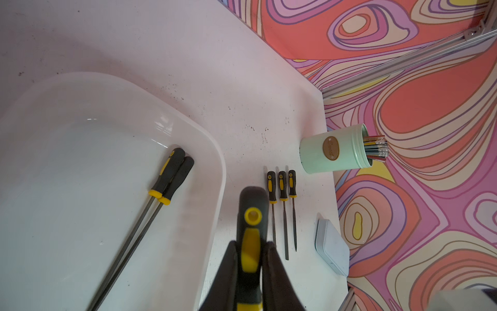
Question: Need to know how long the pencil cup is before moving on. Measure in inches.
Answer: 6.0

